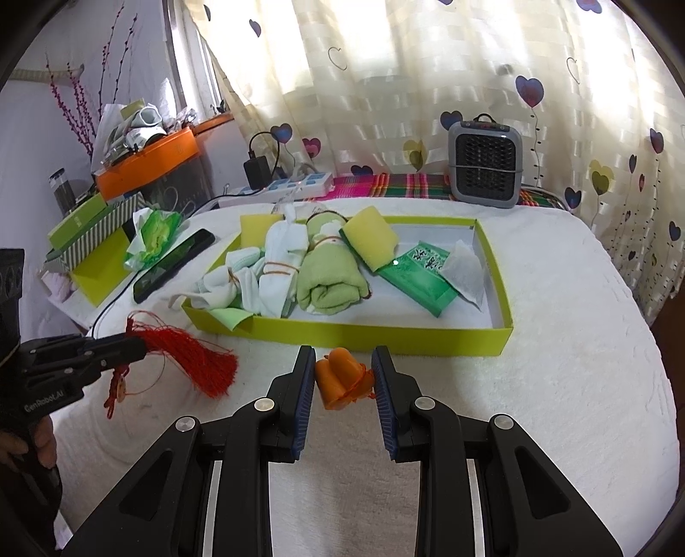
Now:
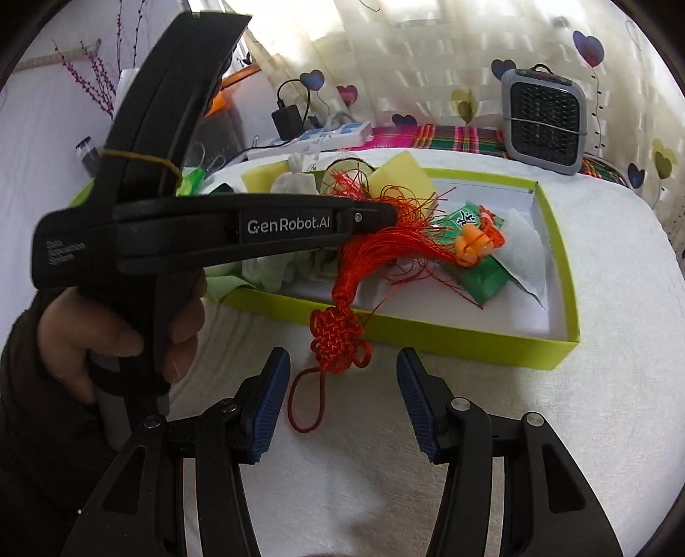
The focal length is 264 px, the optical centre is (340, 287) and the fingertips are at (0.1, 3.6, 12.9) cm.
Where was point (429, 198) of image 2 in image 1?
[392, 242]
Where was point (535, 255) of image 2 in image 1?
[475, 275]
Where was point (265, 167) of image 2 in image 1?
[259, 217]
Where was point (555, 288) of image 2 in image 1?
[493, 296]
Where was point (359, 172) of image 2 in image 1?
[335, 223]
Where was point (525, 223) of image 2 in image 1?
[468, 250]
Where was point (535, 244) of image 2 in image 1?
[476, 267]
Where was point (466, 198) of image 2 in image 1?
[418, 238]
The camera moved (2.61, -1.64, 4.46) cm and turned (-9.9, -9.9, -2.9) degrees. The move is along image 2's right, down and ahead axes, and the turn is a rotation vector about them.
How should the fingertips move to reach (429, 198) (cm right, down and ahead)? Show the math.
Match in image 1: (392, 242)
Lens distortion: too large to triangulate
Estimated depth ≈ 18.3 cm
Right of the camera ≈ 6.7 cm
Down from the camera ≈ -6.7 cm
From the fingertips = (right, down, depth) - fingertips = (6.7, -6.7, 18.3) - (0.1, 3.6, 12.9) = (6.6, -10.3, 5.4) cm
Would closing now pinch that exact spot? no
